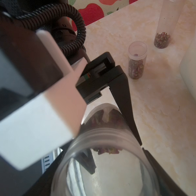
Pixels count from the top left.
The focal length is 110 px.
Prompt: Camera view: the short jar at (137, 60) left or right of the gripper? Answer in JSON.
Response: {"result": "right"}

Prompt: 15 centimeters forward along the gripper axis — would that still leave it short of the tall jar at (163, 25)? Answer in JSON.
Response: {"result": true}

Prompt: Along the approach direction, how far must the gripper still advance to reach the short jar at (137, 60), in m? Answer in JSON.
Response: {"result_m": 0.257}

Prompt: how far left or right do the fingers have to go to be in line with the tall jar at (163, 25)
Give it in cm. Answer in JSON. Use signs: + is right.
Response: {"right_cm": 19.0}

